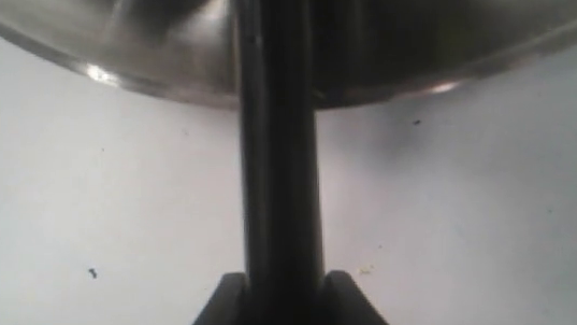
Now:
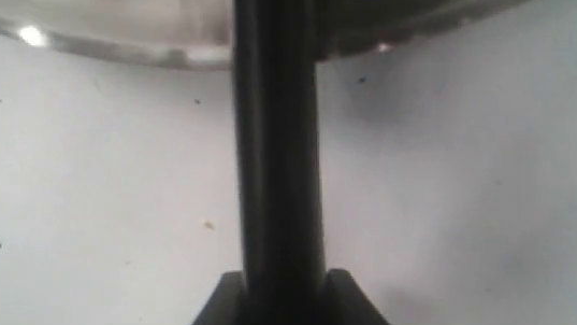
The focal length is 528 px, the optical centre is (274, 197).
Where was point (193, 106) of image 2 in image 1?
hidden
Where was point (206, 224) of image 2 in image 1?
hidden
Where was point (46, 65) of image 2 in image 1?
[136, 120]
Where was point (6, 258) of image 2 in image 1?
[97, 288]
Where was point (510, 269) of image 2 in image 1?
[556, 288]
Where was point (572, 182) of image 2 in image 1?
out of view
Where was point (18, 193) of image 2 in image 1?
[109, 229]
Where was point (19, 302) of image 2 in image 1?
out of view
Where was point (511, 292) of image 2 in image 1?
[559, 310]
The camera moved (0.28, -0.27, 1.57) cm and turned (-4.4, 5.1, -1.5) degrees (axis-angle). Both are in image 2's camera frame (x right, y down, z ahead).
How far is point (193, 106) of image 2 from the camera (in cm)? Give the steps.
Match in image 1: hidden, so can't triangulate
Estimated depth ≈ 11.7 cm
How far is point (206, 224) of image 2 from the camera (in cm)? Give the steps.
Match in image 1: hidden, so can't triangulate
Estimated depth ≈ 12.8 cm
